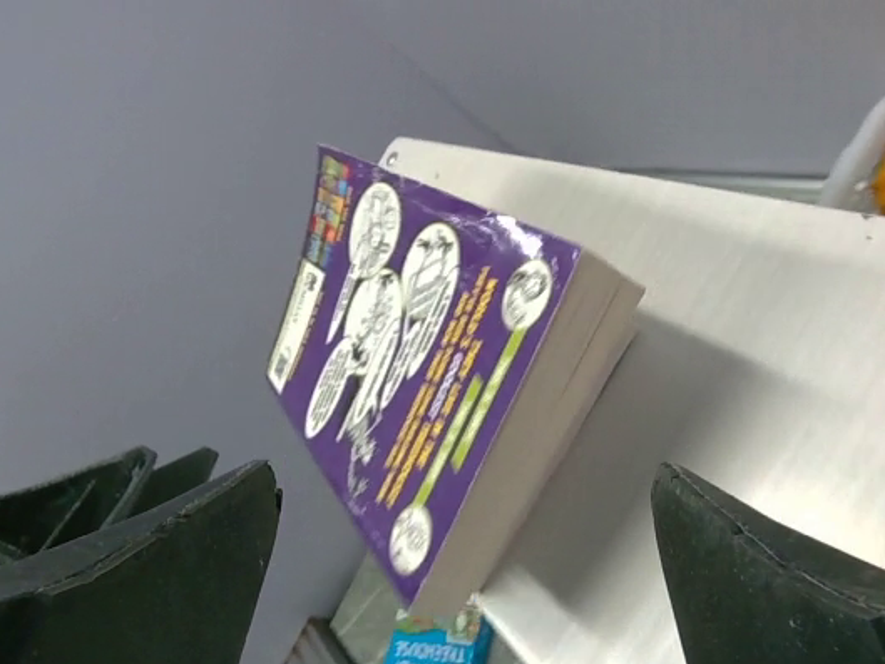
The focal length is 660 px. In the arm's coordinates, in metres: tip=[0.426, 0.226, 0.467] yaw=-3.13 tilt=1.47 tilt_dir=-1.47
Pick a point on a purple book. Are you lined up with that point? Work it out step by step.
Purple book: pixel (427, 296)
Going straight down, the gripper lands at: (691, 579)
Offset right in the picture ≈ -0.052 m
Offset up in the picture ≈ 0.103 m
Picture right, in the arm's axes = (cos(yaw), sin(yaw)) = (cos(-3.13), sin(-3.13)) = (-1.000, -0.012)
Picture up, in the arm's axes = (-sin(yaw), cos(yaw)) = (0.012, -1.000)
Move = offset right × picture right + offset up × picture up = -0.052 × (-1.000, -0.012) + 0.103 × (0.012, -1.000) = (0.053, -0.102) m
Goal = tip + move = (0.426, 0.226) + (0.053, -0.102) = (0.479, 0.124) m
Distance to move = √(0.053² + (-0.102)²) = 0.115 m
Lined up (within 0.02 m)? 0.115 ≥ 0.02, so no
